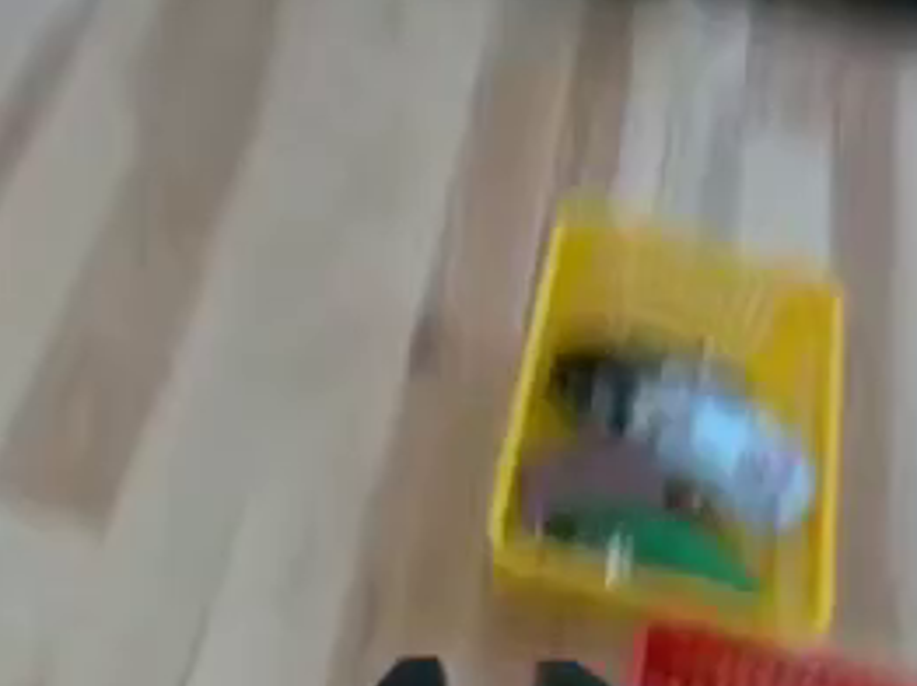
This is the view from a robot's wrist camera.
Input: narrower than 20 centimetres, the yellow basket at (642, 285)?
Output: Yes.
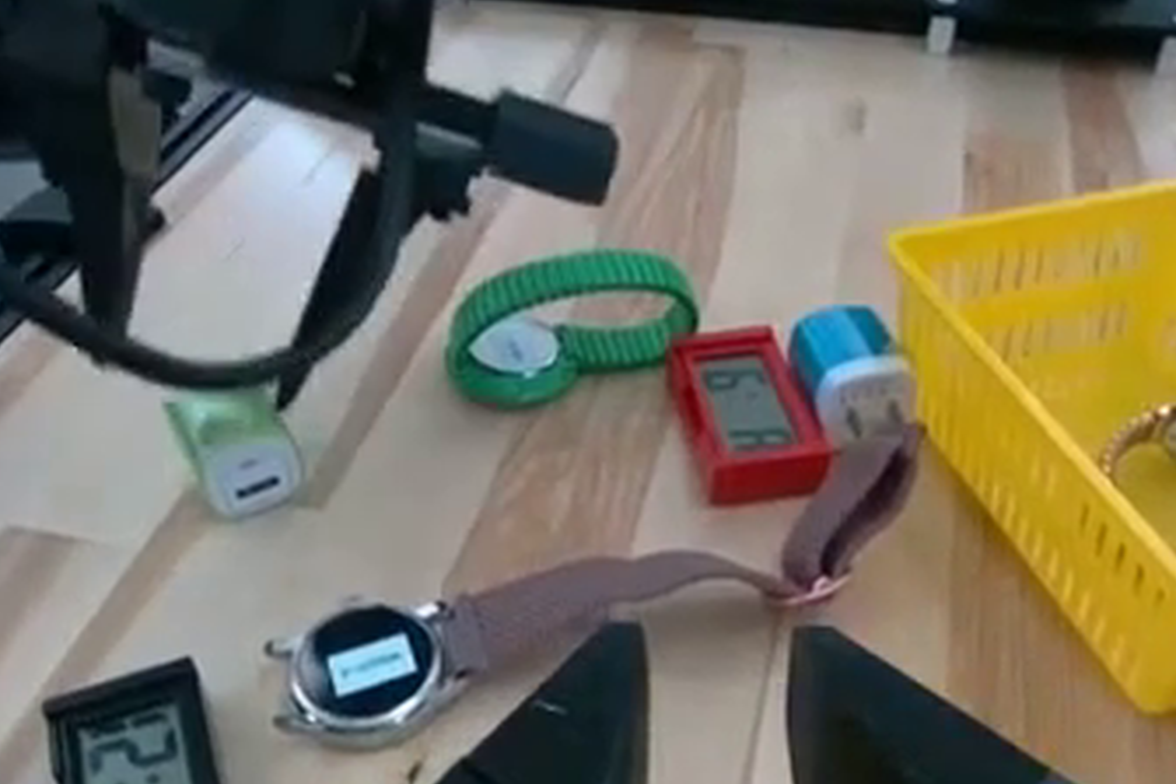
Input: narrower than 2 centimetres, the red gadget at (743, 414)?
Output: No.
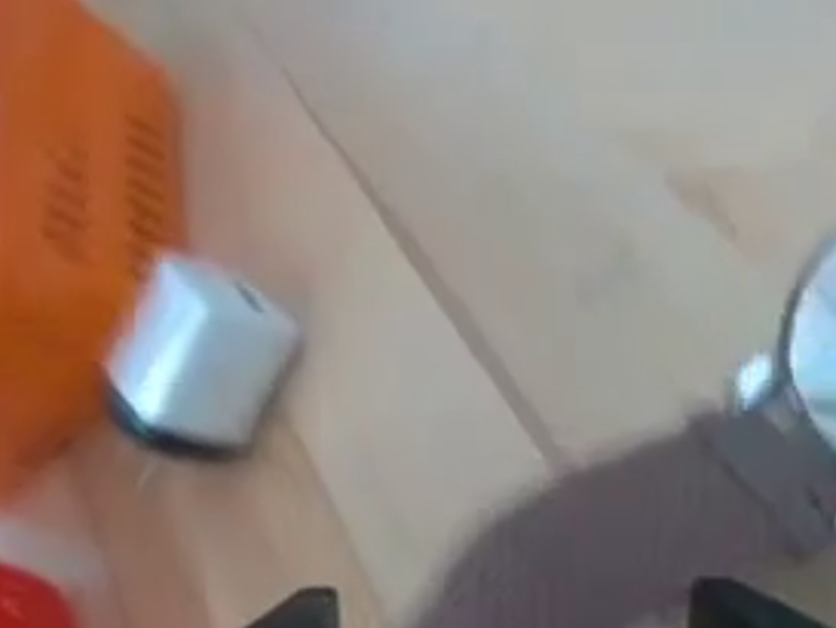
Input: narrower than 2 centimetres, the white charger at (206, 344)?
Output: No.
